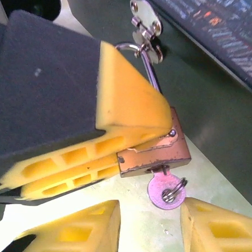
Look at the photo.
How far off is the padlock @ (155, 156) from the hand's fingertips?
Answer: approximately 0.025 metres
